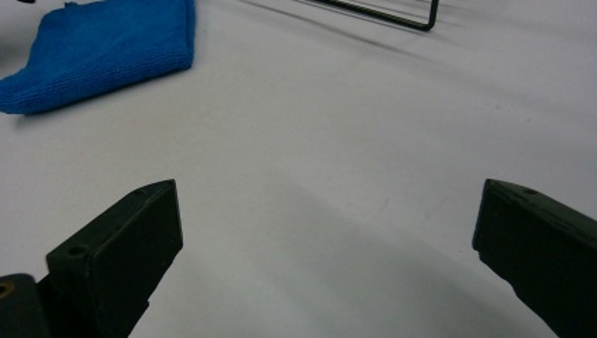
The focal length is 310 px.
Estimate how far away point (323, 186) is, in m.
0.153
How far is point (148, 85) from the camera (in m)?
0.240
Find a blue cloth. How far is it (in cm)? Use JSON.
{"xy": [110, 44], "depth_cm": 25.9}
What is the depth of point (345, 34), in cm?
22.2
